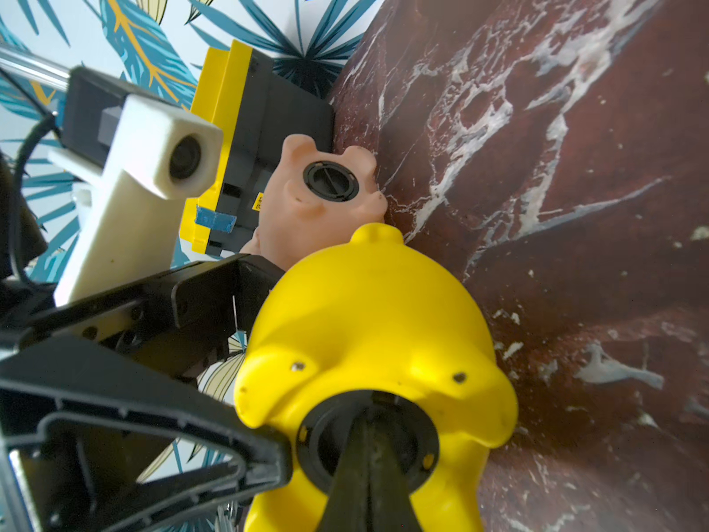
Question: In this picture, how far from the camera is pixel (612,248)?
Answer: 11.3 centimetres

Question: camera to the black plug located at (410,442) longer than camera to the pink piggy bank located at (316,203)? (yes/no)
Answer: No

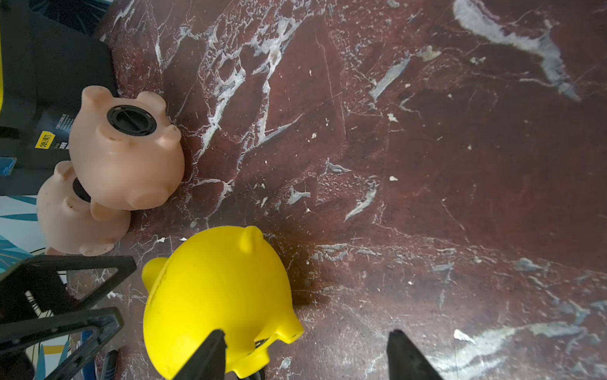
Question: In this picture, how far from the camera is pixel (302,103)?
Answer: 23.2 centimetres

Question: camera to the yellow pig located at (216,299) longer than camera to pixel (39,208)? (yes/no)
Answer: No

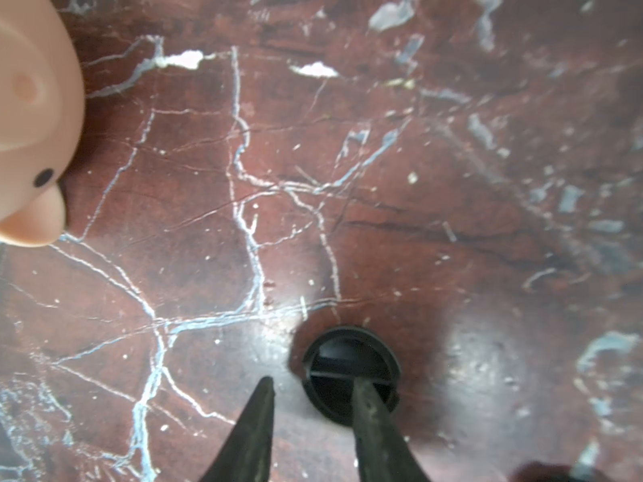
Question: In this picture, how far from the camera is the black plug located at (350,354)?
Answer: 10.1 centimetres

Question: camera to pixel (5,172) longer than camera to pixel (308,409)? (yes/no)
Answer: No

